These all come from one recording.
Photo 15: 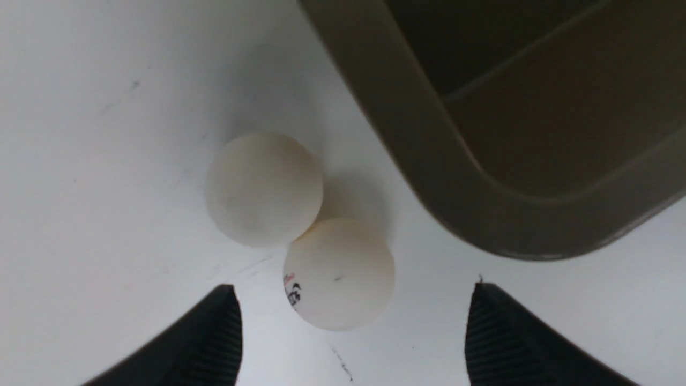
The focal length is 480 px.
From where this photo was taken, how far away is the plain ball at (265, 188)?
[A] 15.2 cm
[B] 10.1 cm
[A]
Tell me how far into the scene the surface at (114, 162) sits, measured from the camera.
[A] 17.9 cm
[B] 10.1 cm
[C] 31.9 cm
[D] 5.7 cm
[A]
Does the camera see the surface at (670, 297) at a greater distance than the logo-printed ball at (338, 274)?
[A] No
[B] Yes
[B]
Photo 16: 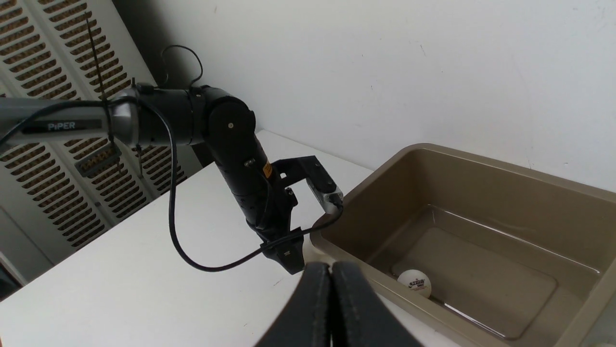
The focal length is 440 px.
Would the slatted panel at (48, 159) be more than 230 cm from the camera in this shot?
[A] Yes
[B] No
[B]
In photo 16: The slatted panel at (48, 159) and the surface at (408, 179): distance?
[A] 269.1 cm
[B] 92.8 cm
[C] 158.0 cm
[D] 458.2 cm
[B]
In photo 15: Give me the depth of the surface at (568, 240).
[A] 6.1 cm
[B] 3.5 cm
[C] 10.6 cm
[C]
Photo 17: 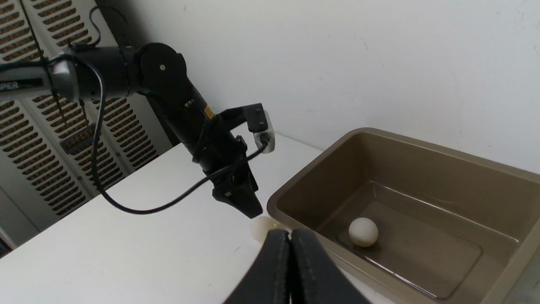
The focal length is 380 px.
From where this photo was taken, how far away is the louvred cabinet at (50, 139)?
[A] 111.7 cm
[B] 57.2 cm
[A]
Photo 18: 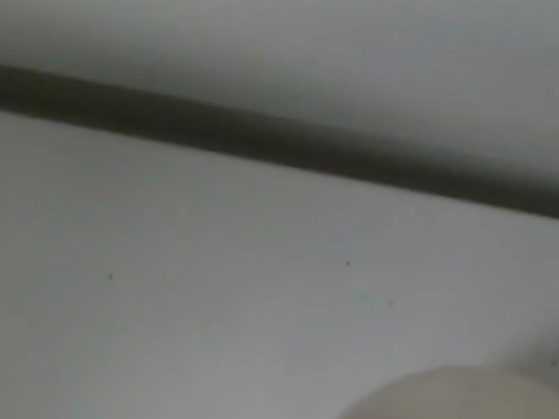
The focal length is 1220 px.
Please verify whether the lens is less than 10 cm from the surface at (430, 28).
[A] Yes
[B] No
[B]
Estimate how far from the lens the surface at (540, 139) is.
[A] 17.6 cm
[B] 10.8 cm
[A]
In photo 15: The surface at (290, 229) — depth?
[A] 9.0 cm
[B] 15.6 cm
[B]
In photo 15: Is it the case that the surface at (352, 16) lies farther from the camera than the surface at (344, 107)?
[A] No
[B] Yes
[A]
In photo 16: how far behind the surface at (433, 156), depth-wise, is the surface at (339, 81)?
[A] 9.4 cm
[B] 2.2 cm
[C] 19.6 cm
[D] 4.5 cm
[A]
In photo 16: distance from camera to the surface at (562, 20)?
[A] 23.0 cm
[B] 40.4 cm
[B]
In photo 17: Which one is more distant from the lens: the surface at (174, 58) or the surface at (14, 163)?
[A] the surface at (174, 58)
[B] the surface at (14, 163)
[B]
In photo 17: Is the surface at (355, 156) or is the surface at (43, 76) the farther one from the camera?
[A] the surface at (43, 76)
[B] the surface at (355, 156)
[B]
